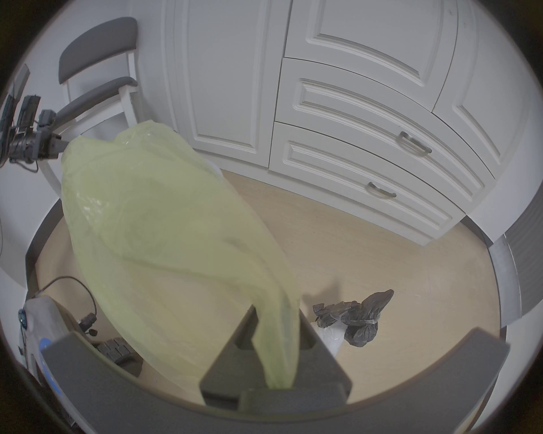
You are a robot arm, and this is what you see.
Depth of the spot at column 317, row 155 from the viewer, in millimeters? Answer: roughly 426 millimeters
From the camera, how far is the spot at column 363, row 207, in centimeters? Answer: roughly 50.1 centimeters
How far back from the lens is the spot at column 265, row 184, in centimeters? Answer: roughly 60.1 centimeters
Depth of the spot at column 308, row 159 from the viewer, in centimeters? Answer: roughly 44.7 centimeters
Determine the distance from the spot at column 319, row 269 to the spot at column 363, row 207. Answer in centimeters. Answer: roughly 29.8 centimeters
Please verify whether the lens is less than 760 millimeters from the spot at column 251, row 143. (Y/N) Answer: Y
